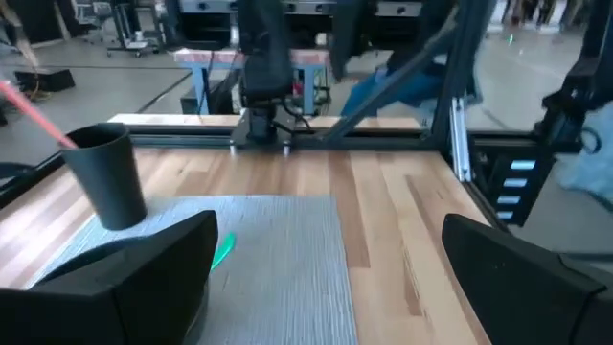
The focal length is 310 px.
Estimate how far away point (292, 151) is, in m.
0.634
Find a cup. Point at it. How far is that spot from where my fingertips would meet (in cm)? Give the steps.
Where the fingertips would meet: pixel (337, 229), depth ≈ 11.0 cm
Cup: pixel (110, 177), depth ≈ 38.6 cm
Ahead = object depth - fingertip depth = 38.6 - 11.0 = 27.6 cm
Right of the fingertips ≈ -25.9 cm
Down from the fingertips ≈ -1.6 cm
Straight-line distance = √(ahead² + right² + down²) = √(27.6² + (-25.9)² + (-1.6)²) = 37.9 cm
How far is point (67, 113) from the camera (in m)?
2.943
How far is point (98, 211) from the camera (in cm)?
41.2
